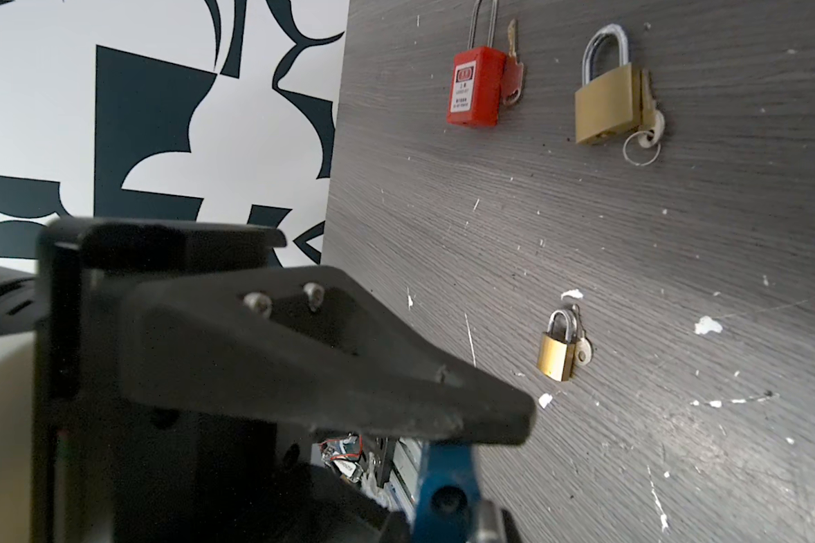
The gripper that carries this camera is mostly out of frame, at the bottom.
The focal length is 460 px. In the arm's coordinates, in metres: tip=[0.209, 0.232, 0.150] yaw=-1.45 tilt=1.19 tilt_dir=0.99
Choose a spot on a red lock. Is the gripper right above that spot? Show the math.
Red lock: pixel (475, 86)
Going straight down, the gripper lands at: (798, 458)
Gap right in the picture ≈ -0.153 m
Gap up in the picture ≈ 0.199 m
Picture right, in the arm's axes = (cos(yaw), sin(yaw)) = (cos(-1.45), sin(-1.45)) = (0.121, -0.993)
Picture up, in the arm's axes = (-sin(yaw), cos(yaw)) = (0.993, 0.121)
Move = gap right × picture right + gap up × picture up = -0.153 × (0.121, -0.993) + 0.199 × (0.993, 0.121) = (0.179, 0.176) m
Goal = tip + move = (0.209, 0.232) + (0.179, 0.176) = (0.388, 0.408) m
Length of the move = √(0.179² + 0.176²) = 0.251 m
Lined up (within 0.02 m)? 0.251 ≥ 0.02, so no
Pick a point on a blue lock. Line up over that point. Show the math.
Blue lock: pixel (447, 479)
Going straight down, the gripper lands at: (798, 458)
Gap right in the picture ≈ 0.010 m, ignoring height (the point only appears left of the landing spot because of the viewpoint)
Gap up in the picture ≈ 0.012 m, ignoring height (the point only appears below the landing spot because of the viewpoint)
Picture right, in the arm's axes = (cos(yaw), sin(yaw)) = (cos(-1.45), sin(-1.45)) = (0.121, -0.993)
Picture up, in the arm's axes = (-sin(yaw), cos(yaw)) = (0.993, 0.121)
Move = gap right × picture right + gap up × picture up = 0.010 × (0.121, -0.993) + 0.012 × (0.993, 0.121) = (0.013, -0.008) m
Goal = tip + move = (0.209, 0.232) + (0.013, -0.008) = (0.222, 0.224) m
Length of the move = √(0.013² + (-0.008)²) = 0.015 m
Lined up already (within 0.02 m)? 0.015 < 0.02, so yes
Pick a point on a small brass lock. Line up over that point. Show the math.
Small brass lock: pixel (557, 347)
Going straight down, the gripper lands at: (798, 458)
Gap right in the picture ≈ -0.104 m
Gap up in the picture ≈ 0.036 m
Picture right, in the arm's axes = (cos(yaw), sin(yaw)) = (cos(-1.45), sin(-1.45)) = (0.121, -0.993)
Picture up, in the arm's axes = (-sin(yaw), cos(yaw)) = (0.993, 0.121)
Move = gap right × picture right + gap up × picture up = -0.104 × (0.121, -0.993) + 0.036 × (0.993, 0.121) = (0.023, 0.108) m
Goal = tip + move = (0.209, 0.232) + (0.023, 0.108) = (0.232, 0.340) m
Length of the move = √(0.023² + 0.108²) = 0.110 m
Lined up already (within 0.02 m)? 0.110 ≥ 0.02, so no
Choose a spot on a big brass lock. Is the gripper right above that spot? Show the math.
Big brass lock: pixel (604, 99)
Going straight down, the gripper lands at: (798, 458)
Gap right in the picture ≈ -0.059 m
Gap up in the picture ≈ 0.148 m
Picture right, in the arm's axes = (cos(yaw), sin(yaw)) = (cos(-1.45), sin(-1.45)) = (0.121, -0.993)
Picture up, in the arm's axes = (-sin(yaw), cos(yaw)) = (0.993, 0.121)
Move = gap right × picture right + gap up × picture up = -0.059 × (0.121, -0.993) + 0.148 × (0.993, 0.121) = (0.140, 0.076) m
Goal = tip + move = (0.209, 0.232) + (0.140, 0.076) = (0.349, 0.308) m
Length of the move = √(0.140² + 0.076²) = 0.159 m
Lined up (within 0.02 m)? 0.159 ≥ 0.02, so no
